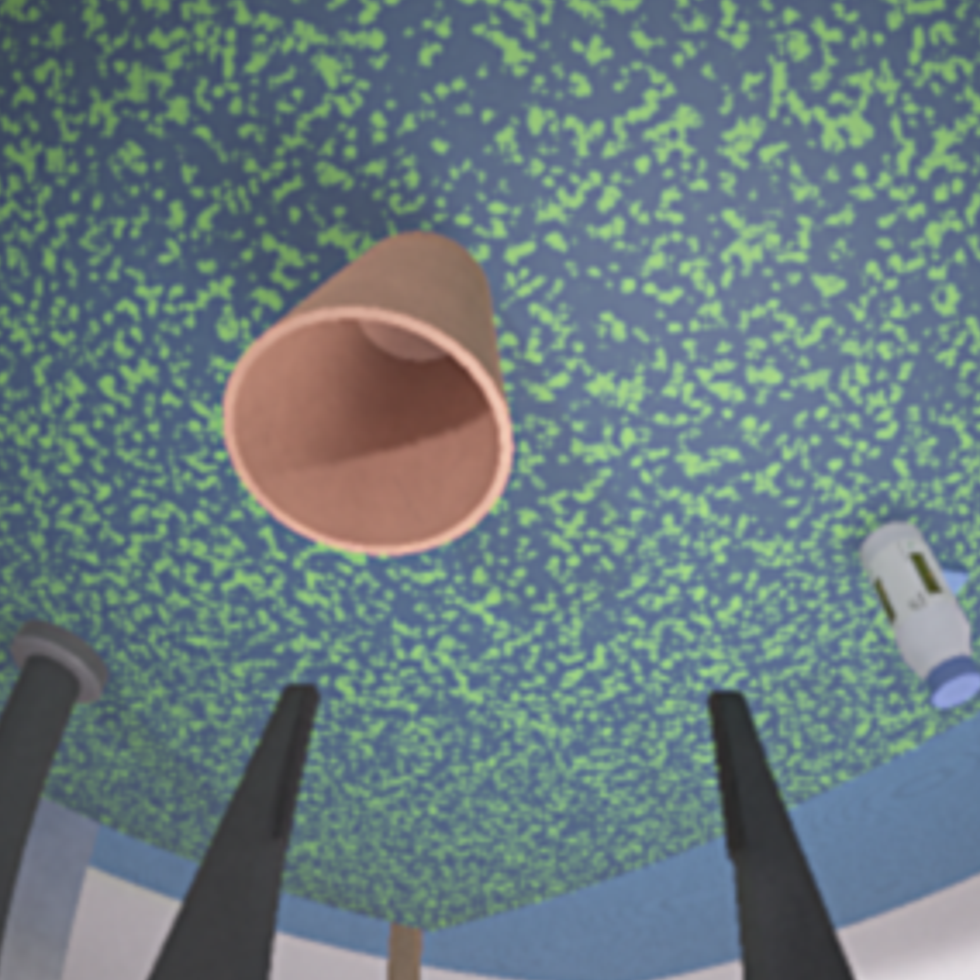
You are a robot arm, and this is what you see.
Operator: Tell me the along-axis distance from the gripper's tips to the bottle.
Robot: 0.133 m
Operator: Tell me the along-axis distance from the gripper's tips to the point at (553, 508).
Robot: 0.195 m
Operator: Tell me the along-axis distance from the gripper's tips to the cup.
Robot: 0.158 m
Operator: Tell me the along-axis distance from the gripper's tips to the point at (781, 319).
Robot: 0.202 m
